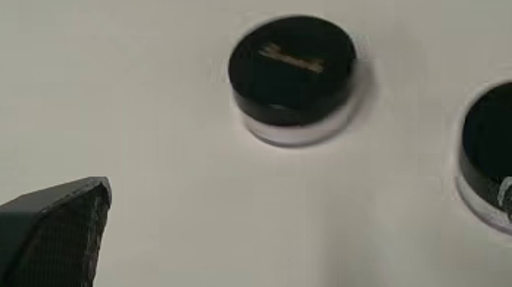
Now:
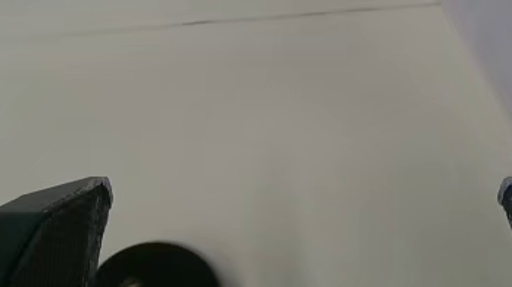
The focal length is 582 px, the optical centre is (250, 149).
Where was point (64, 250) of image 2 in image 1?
on the gripper
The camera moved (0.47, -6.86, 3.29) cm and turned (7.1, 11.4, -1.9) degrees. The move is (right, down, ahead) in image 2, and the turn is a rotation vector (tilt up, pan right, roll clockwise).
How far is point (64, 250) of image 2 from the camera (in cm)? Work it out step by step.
Same point in image 1: it moves with the camera, so can't triangulate
Depth by eye: about 7.9 cm
